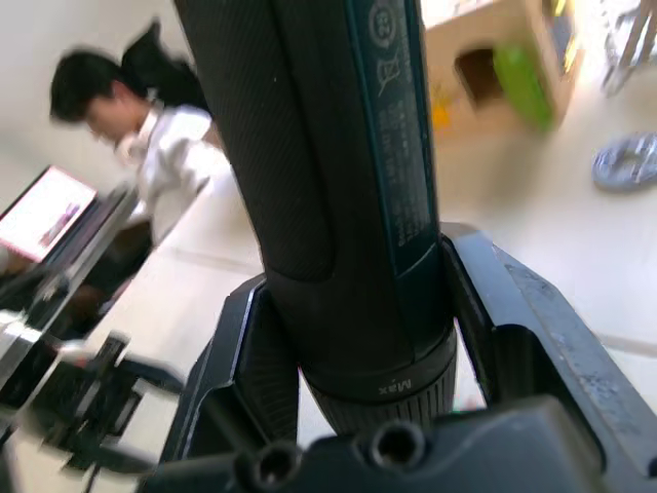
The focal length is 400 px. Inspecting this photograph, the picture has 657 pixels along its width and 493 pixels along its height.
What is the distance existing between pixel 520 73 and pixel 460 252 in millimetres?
311

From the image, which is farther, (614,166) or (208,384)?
(614,166)

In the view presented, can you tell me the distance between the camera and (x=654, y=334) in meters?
0.227

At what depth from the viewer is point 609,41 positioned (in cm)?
28.3

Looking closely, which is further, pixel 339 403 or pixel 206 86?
pixel 339 403

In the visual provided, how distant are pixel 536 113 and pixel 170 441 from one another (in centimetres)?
37.0

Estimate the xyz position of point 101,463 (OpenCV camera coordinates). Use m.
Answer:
(-0.141, 0.138, 0.246)

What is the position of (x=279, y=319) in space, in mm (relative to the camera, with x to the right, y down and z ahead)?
(-9, 15, 79)

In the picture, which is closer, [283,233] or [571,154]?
[283,233]

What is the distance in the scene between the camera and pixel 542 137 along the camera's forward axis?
14.15 inches

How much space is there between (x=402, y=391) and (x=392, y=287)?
2.6 cm

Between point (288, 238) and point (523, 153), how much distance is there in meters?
0.356

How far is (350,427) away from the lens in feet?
0.283

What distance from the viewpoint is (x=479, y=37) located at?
1.008ft

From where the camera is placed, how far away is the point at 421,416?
0.083 meters

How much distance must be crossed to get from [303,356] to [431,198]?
0.040m

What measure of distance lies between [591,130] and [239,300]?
36.4 centimetres

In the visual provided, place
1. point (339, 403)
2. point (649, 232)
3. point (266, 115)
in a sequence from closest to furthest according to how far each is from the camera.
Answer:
point (266, 115)
point (339, 403)
point (649, 232)

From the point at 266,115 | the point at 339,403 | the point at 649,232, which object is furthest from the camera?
the point at 649,232

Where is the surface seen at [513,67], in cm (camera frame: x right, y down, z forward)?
(14.8, -13.9, 31.7)

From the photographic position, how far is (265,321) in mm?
73

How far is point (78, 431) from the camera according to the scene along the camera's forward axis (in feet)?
0.787

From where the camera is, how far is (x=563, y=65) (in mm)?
314
